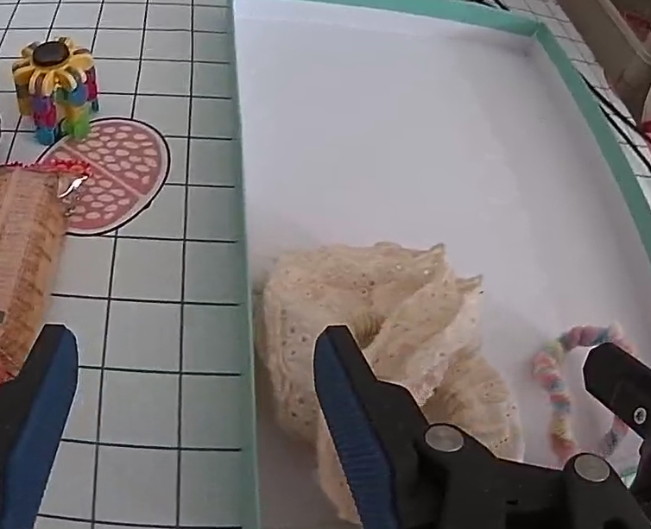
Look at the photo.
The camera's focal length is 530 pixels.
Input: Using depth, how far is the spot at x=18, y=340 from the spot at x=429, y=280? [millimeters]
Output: 148 mm
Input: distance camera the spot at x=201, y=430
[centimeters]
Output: 18.4 cm
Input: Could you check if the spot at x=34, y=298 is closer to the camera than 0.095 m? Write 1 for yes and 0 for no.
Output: 0
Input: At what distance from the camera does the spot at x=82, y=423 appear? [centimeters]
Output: 17.2 cm
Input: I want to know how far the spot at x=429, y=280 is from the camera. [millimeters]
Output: 193 mm
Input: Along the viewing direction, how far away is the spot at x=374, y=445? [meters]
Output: 0.084 m
